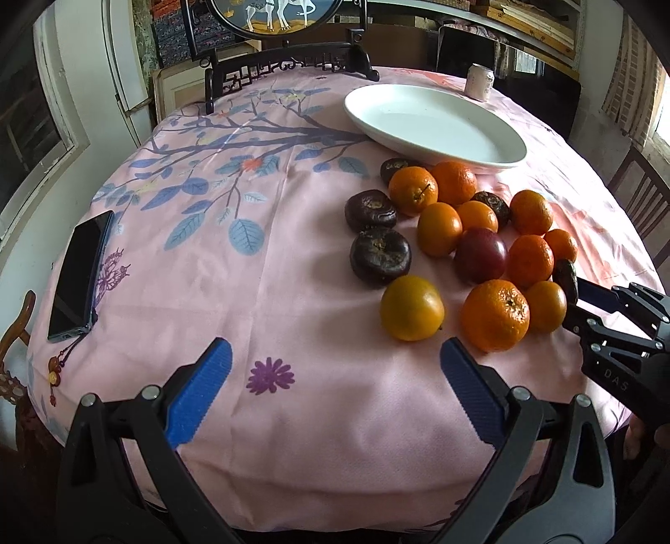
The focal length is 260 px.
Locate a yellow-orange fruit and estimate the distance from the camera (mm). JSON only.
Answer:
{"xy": [413, 308], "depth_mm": 126}

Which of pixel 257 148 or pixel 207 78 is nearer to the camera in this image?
pixel 257 148

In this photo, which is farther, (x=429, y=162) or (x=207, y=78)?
(x=207, y=78)

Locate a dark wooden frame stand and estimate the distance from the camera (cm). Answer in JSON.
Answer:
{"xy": [289, 63], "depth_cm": 44.3}

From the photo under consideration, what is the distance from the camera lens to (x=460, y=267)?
0.156 m

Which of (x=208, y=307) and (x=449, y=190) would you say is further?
(x=449, y=190)

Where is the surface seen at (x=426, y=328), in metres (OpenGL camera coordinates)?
(0.048, -0.033, -0.127)

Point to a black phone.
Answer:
[80, 276]

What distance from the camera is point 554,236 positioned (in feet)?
0.525

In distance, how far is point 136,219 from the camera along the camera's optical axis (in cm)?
21.7

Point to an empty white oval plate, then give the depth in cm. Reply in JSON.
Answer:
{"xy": [436, 126], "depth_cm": 30.8}

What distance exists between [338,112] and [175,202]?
10.14 inches

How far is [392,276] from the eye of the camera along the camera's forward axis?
155 mm

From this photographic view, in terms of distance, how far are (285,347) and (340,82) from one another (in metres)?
0.535

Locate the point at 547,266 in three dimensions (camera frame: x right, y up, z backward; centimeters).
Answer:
(15.4, -0.1, -14.0)

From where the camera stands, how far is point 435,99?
0.347 meters

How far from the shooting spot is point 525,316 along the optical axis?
118mm

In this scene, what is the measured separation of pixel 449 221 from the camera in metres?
0.163

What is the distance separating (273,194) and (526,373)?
0.806 feet

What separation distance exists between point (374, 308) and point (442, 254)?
0.063m

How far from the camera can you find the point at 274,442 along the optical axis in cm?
10.7
